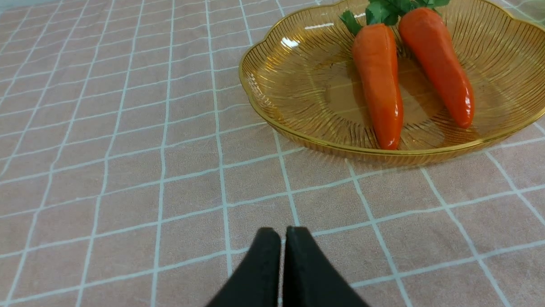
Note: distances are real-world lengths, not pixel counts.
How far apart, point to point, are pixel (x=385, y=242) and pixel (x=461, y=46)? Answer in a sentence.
That's roughly 22.6cm.
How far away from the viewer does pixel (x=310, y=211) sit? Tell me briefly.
Looks like 27.6cm.
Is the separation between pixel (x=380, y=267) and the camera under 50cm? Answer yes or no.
yes
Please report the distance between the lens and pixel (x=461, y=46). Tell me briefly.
Looks like 37.8cm.
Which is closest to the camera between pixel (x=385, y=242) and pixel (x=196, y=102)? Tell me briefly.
Looks like pixel (x=385, y=242).
